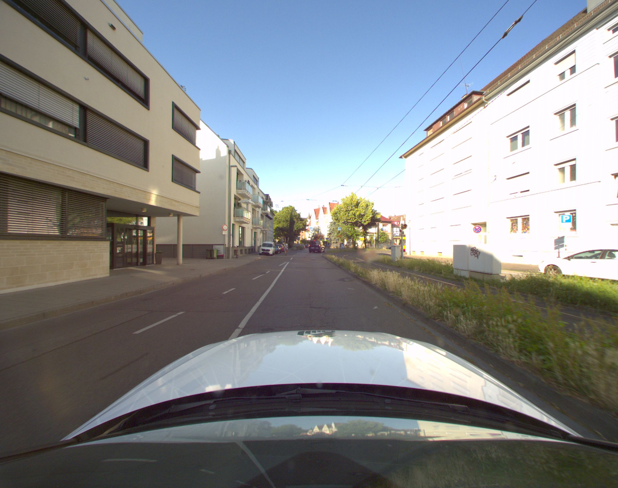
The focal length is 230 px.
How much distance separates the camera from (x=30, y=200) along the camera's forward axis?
7131 mm

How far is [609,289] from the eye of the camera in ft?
17.7

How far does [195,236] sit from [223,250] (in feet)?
11.8

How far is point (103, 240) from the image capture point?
9795 mm

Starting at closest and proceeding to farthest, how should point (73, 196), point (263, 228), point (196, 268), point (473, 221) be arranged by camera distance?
point (73, 196), point (196, 268), point (473, 221), point (263, 228)

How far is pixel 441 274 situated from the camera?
11.0 meters

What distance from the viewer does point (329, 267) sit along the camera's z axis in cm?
1541

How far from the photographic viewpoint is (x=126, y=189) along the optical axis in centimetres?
1012

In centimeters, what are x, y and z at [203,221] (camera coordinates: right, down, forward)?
(-1068, -206, 2237)

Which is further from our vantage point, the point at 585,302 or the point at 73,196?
the point at 73,196

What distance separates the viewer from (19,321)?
4799 millimetres

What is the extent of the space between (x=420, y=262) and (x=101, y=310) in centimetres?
1386

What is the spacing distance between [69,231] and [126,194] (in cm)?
251

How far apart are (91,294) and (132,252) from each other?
26.4ft

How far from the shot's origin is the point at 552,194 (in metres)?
14.4

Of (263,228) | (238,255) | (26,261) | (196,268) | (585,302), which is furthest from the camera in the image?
(263,228)

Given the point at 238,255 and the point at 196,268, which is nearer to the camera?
the point at 196,268

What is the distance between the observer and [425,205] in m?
27.1

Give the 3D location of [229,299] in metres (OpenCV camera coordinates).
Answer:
(-2.33, 1.58, 6.46)

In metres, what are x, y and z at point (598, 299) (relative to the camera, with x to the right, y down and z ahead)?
(6.52, 1.28, 5.30)

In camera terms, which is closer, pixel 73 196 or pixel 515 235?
pixel 73 196

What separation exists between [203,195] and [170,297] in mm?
17441

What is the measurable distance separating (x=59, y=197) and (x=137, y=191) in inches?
115
